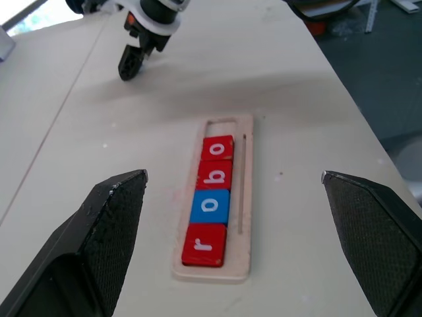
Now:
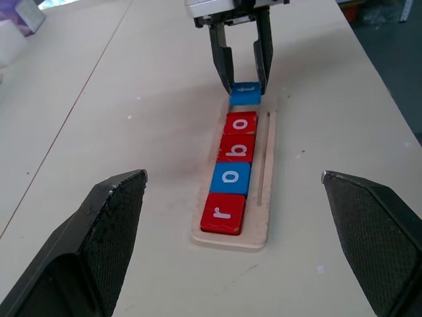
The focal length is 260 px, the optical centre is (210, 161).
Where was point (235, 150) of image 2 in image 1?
[213, 176]
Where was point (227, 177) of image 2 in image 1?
[206, 205]
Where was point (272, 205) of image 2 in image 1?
[253, 232]
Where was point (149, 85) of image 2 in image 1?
[124, 111]
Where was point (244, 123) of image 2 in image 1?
[221, 148]
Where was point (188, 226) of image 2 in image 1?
[169, 261]
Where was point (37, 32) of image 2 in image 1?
[6, 59]
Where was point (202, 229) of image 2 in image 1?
[183, 263]
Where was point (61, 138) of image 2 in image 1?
[34, 172]
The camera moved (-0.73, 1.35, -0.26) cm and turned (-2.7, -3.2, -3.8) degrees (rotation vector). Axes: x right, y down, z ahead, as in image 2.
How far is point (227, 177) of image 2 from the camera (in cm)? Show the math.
Match in image 1: (206, 205)
Lens distortion: small
Without the rotation = (206, 205) rotated by (2.7, 3.2, 3.8) degrees = (218, 193)
Parallax in y = 193 - 177 = 16 px
Pixels from centre = 193 - 161 = 32 px
Depth = (focal length * move down - pixels from centre * move ahead) / parallax = (260 * 1.35 - 32 * (-0.26)) / 16 = (351 - (-8.32)) / 16 = 359.32 / 16 = 22.5 cm
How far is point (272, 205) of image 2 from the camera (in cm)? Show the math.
Match in image 1: (253, 232)
Lens distortion: small
Without the rotation = (253, 232) rotated by (2.7, 3.2, 3.8) degrees = (263, 223)
Parallax in y = 223 - 205 = 18 px
Pixels from centre = 223 - 161 = 62 px
Depth = (focal length * move down - pixels from centre * move ahead) / parallax = (260 * 1.35 - 62 * (-0.26)) / 18 = (351 - (-16.12)) / 18 = 367.12 / 18 = 20.4 cm
